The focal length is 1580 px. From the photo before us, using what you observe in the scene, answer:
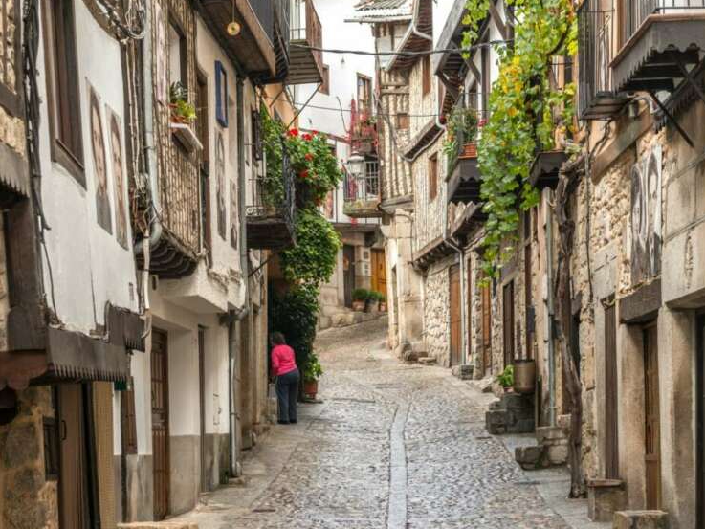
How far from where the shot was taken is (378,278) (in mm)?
46927

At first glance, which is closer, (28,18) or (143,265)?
(28,18)

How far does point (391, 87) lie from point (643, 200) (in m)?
26.8

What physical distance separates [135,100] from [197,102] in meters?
4.50

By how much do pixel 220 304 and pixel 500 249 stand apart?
27.4 ft

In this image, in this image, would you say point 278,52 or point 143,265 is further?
point 278,52

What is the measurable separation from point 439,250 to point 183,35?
19.6 m

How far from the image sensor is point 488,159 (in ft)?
62.7

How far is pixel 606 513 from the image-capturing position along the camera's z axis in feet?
46.1

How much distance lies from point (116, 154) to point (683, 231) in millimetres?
4243

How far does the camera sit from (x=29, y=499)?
9132 mm

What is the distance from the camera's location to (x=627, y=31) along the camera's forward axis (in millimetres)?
12501

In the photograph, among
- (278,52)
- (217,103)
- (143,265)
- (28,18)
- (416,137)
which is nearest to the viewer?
(28,18)

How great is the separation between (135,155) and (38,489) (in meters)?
3.16

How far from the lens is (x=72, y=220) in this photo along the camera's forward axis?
8903 mm

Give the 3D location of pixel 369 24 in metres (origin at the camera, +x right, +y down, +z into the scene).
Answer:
(0.46, -6.43, 42.24)

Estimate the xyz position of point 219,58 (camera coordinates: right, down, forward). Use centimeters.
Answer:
(-149, -230, 1763)

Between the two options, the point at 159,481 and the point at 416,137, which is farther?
the point at 416,137

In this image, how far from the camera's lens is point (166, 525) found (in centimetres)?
1086

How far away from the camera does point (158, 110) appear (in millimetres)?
12657

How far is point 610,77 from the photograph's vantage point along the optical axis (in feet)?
41.1

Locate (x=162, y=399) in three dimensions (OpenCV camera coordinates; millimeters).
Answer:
(-1953, 1383, 16203)

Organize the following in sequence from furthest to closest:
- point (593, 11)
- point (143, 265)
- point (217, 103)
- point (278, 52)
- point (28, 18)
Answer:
point (278, 52) > point (217, 103) > point (593, 11) > point (143, 265) > point (28, 18)
